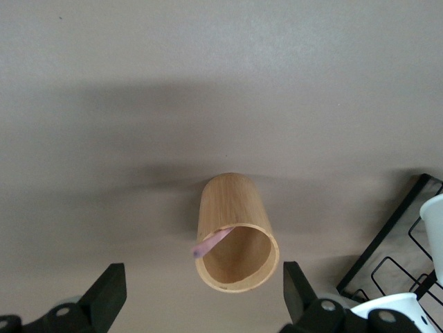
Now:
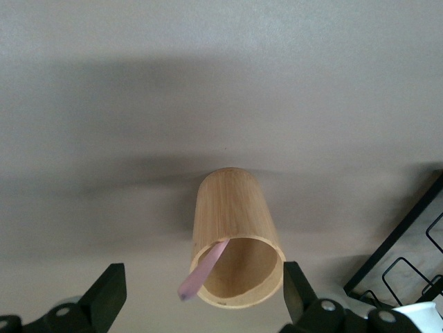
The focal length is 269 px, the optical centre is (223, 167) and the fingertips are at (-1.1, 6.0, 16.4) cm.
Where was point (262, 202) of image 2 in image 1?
[258, 200]
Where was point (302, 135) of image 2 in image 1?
[294, 145]
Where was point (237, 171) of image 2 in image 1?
[237, 175]
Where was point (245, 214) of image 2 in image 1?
[243, 208]
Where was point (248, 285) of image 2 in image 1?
[246, 272]
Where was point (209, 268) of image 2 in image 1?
[212, 255]
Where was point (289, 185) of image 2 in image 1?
[283, 189]
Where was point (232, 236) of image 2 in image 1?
[232, 224]
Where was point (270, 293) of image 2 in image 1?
[265, 278]
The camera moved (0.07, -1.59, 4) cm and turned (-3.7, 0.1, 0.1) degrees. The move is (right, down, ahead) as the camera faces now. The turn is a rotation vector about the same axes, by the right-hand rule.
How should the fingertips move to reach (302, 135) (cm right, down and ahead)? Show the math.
Same point in image 1: (294, 145)
Lens distortion: small
With the camera's turn undone = (294, 145) rotated by (3.7, -0.1, -0.1) degrees = (294, 127)
Disparity in x = 294 - 302 = -8 px, too small to triangulate
Depth: about 29.8 cm
Right of the camera: about 8.9 cm
Down from the camera: about -3.6 cm
From the fingertips = (right, down, depth) - fingertips = (8.9, -3.6, 29.8) - (-1.1, 6.0, 16.4) = (10.0, -9.6, 13.4) cm
Between the fingers? no
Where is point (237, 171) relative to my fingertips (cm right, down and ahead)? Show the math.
Same point in image 1: (237, 175)
Lens distortion: small
With the camera's turn undone = (237, 175) rotated by (3.7, -0.1, -0.1) degrees = (237, 158)
Disparity in y = 158 - 171 = -13 px
Pixels from centre = 158 - 167 = -9 px
Depth = (focal length * move down - pixels from centre * move ahead) / disparity = (269 * (-1.59) - (-9) * 4) / (-13) = (-427.71 - (-36)) / (-13) = -391.71 / (-13) = 30.1 cm
Right of the camera = (x - centre x) * depth / focal length = (237 - 223) * 30.1 / 269 = 1.6 cm
Down from the camera = (y - centre y) * depth / focal length = (171 - 167) * 30.1 / 269 = 0.4 cm
From the fingertips = (right, down, depth) - fingertips = (1.6, 0.4, 30.1) - (-1.1, 6.0, 16.4) = (2.7, -5.6, 13.7) cm
Between the fingers? no
